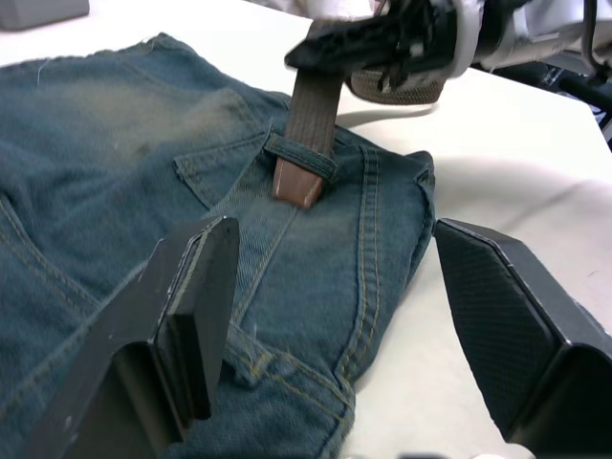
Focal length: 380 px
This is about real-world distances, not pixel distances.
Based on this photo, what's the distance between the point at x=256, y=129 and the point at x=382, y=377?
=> roughly 0.204 metres
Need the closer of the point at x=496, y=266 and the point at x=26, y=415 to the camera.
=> the point at x=496, y=266
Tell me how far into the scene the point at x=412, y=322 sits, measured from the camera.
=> roughly 0.190 metres
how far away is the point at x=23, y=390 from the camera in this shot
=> roughly 0.131 metres
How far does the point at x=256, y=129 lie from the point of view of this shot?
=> roughly 0.292 metres
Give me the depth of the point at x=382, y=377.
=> roughly 0.165 metres
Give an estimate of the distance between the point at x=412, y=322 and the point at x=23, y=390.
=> roughly 0.165 metres
